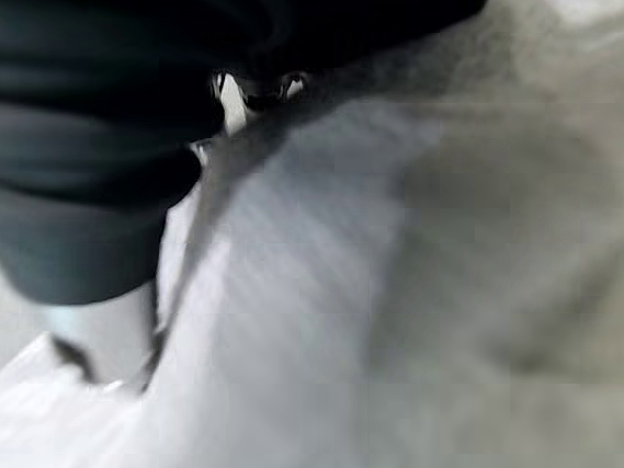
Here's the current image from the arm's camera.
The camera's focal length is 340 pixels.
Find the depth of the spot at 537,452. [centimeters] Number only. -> 9.3
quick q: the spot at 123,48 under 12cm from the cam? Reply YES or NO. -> YES
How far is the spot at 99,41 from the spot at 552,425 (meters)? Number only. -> 0.140
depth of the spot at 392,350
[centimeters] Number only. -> 10.7
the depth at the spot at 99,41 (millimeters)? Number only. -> 66
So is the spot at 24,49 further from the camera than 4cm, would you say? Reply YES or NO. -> YES
